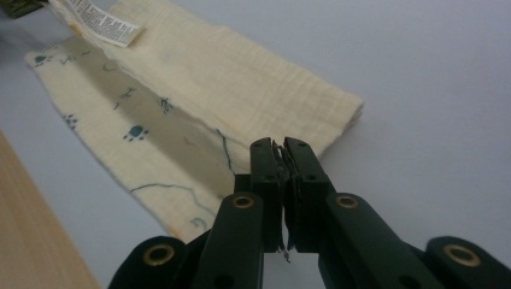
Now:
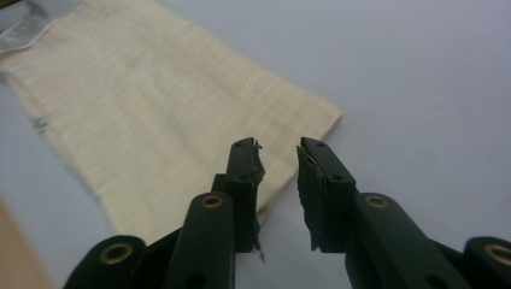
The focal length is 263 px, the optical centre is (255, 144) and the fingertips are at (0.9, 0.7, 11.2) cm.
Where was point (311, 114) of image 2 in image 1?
[332, 104]
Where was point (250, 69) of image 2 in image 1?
[277, 57]
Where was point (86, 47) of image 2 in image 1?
[121, 41]
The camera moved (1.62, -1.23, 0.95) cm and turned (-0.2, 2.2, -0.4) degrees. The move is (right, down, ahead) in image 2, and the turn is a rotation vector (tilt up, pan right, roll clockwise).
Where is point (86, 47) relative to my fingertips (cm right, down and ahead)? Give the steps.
Same point in image 1: (121, 41)
Lens distortion: small
Corrected for the turn = (121, 41) rotated by (0.2, -2.2, 0.4) degrees = (109, 37)
Disparity in x = 109 − 86 = 23 px
Pixels from centre = 109 − 255 = -146 px
Depth = (focal length × move right − pixels from centre × move ahead) / disparity = (263 × 1.62 − (-146) × 0.95) / 23 = (426.06 − (-138.7)) / 23 = 564.76 / 23 = 24.6 cm
Right of the camera ≈ -16.0 cm
Down from the camera ≈ -9.2 cm
Offset = (right, down, depth) − fingertips = (-16.0, -9.2, 24.6) − (0.9, 0.7, 11.2) = (-16.9, -9.9, 13.4) cm
Between the fingers? no
